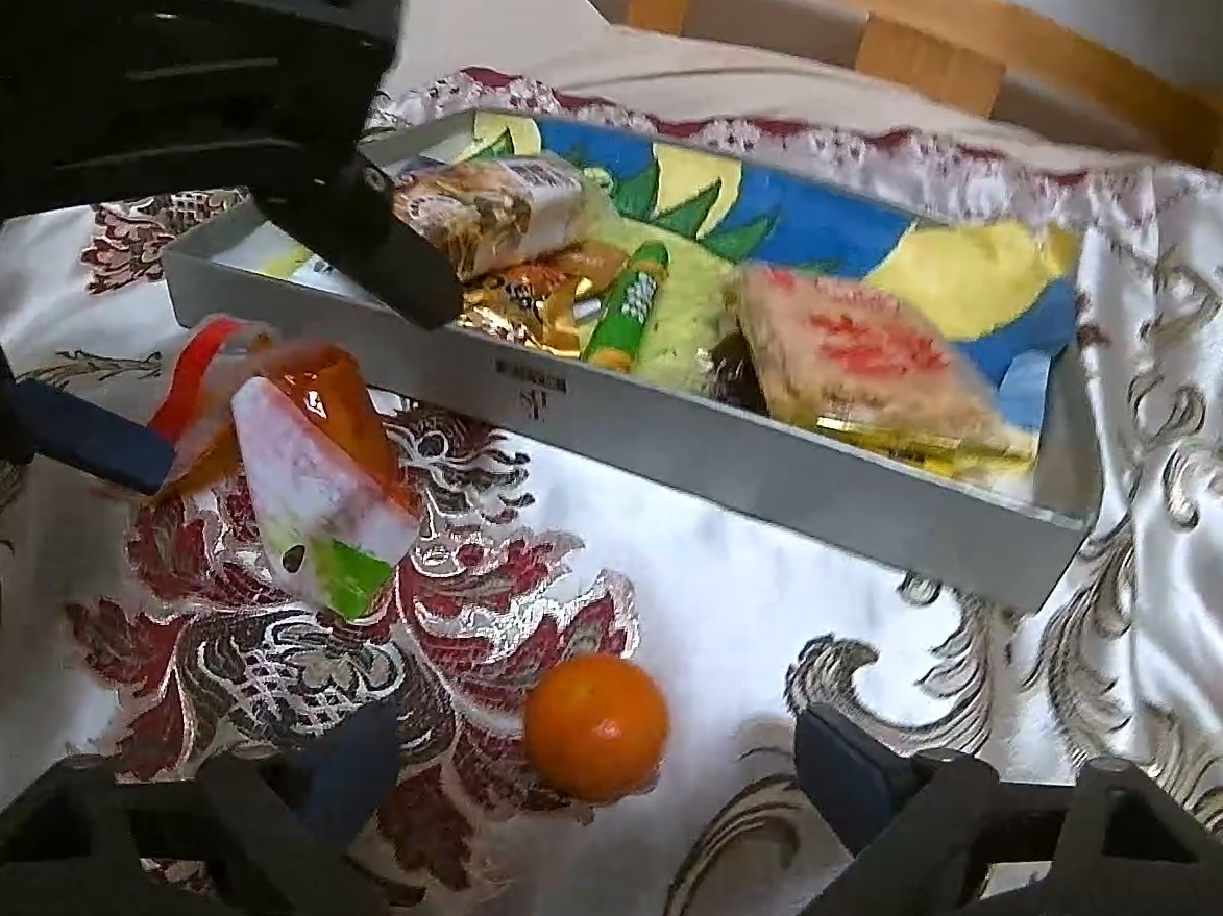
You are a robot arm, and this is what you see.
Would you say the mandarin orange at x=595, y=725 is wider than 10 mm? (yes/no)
yes
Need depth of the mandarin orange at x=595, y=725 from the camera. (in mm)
Looks like 166 mm.
